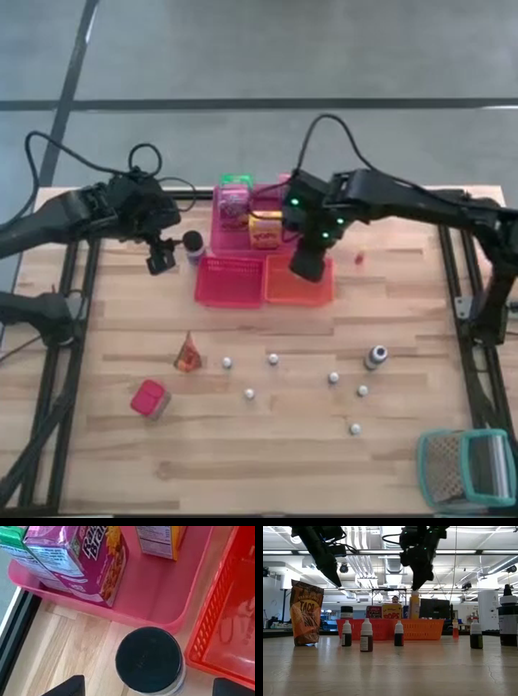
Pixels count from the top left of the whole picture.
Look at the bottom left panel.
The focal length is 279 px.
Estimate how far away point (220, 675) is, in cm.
23.8
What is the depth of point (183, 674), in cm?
19.6
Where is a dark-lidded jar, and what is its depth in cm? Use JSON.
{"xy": [148, 661], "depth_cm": 18.2}
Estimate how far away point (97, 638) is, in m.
0.314
